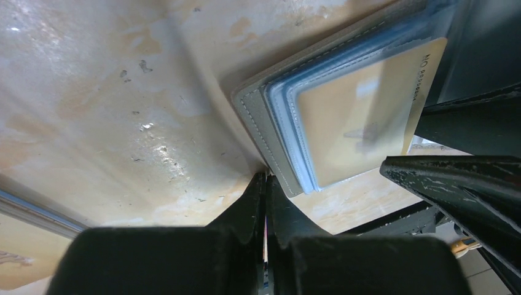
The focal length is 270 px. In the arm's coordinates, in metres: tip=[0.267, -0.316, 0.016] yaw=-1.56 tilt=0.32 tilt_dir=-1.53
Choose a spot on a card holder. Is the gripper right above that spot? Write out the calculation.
Card holder: pixel (264, 123)
Spot straight below the gripper: (263, 177)
Gap right in the picture ≈ -0.002 m
Gap up in the picture ≈ 0.052 m
Picture right, in the arm's axes = (cos(yaw), sin(yaw)) = (cos(-1.56), sin(-1.56)) = (0.011, -1.000)
Picture up, in the arm's axes = (-sin(yaw), cos(yaw)) = (1.000, 0.011)
Move = gap right × picture right + gap up × picture up = -0.002 × (0.011, -1.000) + 0.052 × (1.000, 0.011) = (0.052, 0.003) m
Goal = tip + move = (0.267, -0.316) + (0.052, 0.003) = (0.319, -0.313) m
Length of the move = √(0.052² + 0.003²) = 0.052 m
Lined up (within 0.02 m)? 0.052 ≥ 0.02, so no
